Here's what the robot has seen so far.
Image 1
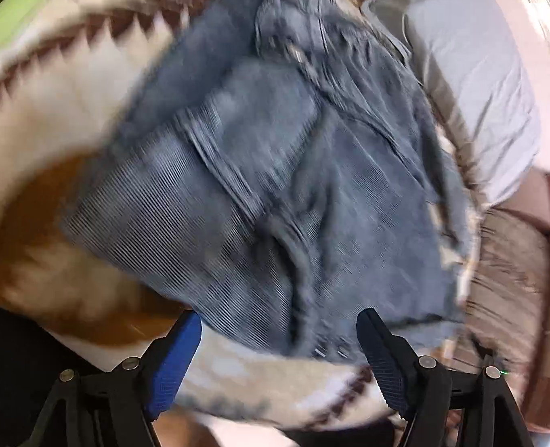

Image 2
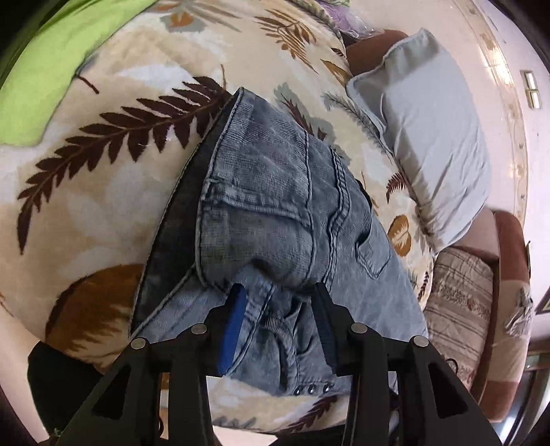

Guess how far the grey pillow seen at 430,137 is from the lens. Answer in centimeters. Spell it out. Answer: thirty-six centimetres
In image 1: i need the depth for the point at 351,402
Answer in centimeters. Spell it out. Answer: twenty-three centimetres
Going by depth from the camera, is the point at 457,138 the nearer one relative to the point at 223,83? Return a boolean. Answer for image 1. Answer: false
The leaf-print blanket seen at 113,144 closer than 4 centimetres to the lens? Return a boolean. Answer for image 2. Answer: false
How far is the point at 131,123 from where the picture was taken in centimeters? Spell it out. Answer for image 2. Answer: eleven centimetres
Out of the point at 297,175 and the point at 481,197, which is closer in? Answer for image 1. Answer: the point at 297,175
